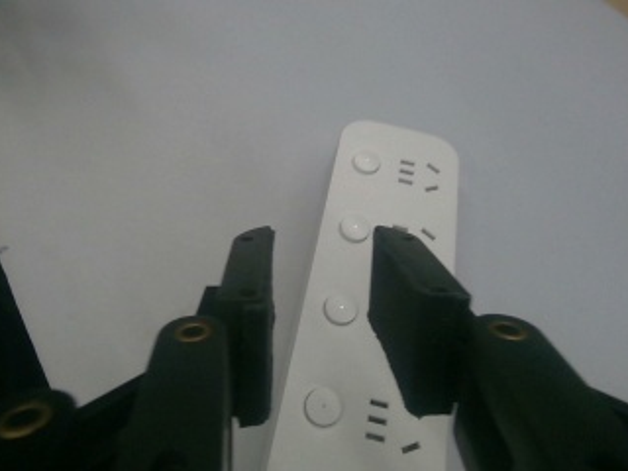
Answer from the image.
Input: How far back from the lens is the point at (205, 263)?
A: 44.6 centimeters
B: 22.4 centimeters
C: 5.7 centimeters
D: 11.3 centimeters
Output: B: 22.4 centimeters
Input: Can you see whether the point at (442, 161) or the point at (381, 340) is farther from the camera?
A: the point at (442, 161)
B: the point at (381, 340)
Output: A: the point at (442, 161)
Input: From where the camera sits, does the point at (236, 261) lie nearer than the point at (532, 289)?
A: No
B: Yes
Output: B: Yes
Input: Which one is less deep in the scene, the point at (446, 93) or the point at (212, 283)?
A: the point at (446, 93)
B: the point at (212, 283)
Output: B: the point at (212, 283)
